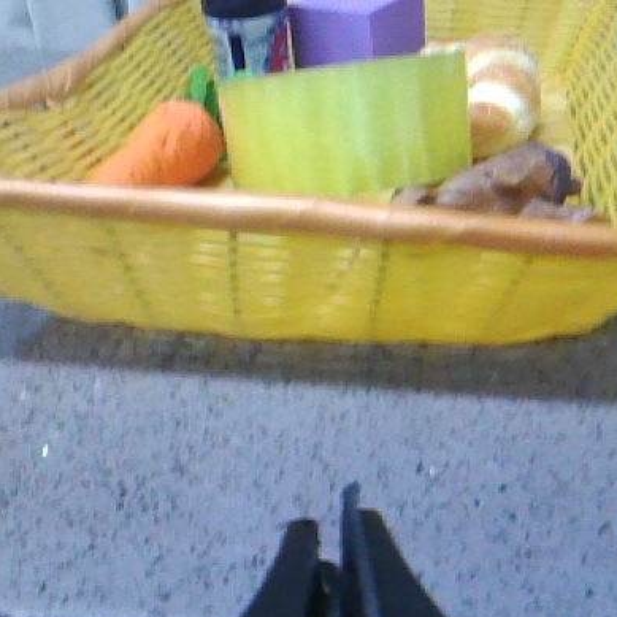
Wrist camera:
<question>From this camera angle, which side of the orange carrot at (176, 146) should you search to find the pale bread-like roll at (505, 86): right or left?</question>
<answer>Right</answer>
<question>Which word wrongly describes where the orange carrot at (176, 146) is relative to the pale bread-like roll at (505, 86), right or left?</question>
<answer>Right</answer>
